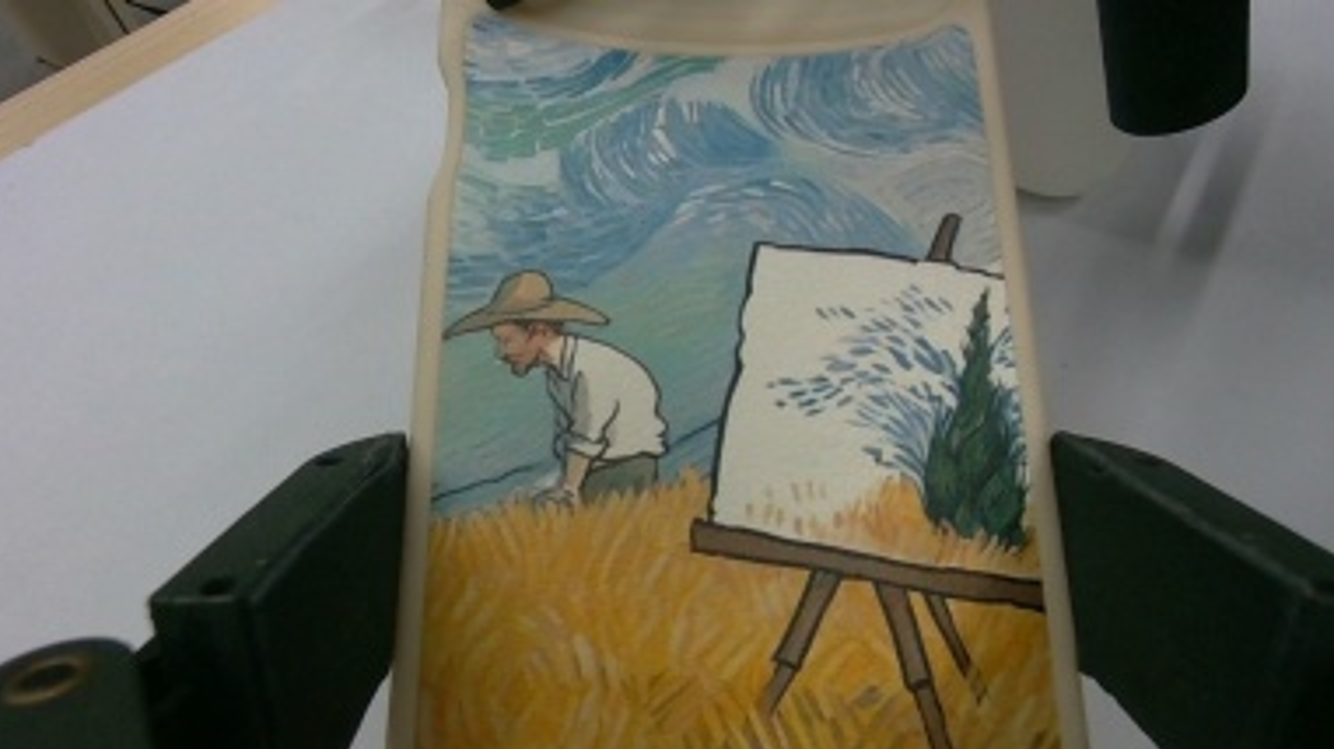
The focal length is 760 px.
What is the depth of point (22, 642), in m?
0.193
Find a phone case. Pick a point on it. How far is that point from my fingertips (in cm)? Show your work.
Where the fingertips would meet: at (726, 470), depth ≈ 11.4 cm
Phone case: at (737, 638), depth ≈ 7.8 cm
Forward = object depth - fingertip depth = 7.8 - 11.4 = -3.6 cm
Right of the fingertips ≈ -0.2 cm
Down from the fingertips ≈ 1.5 cm
Distance = √(forward² + right² + down²) = √((-3.6)² + (-0.2)² + 1.5²) = 3.9 cm
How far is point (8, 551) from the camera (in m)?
0.209
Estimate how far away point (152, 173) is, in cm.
30.6
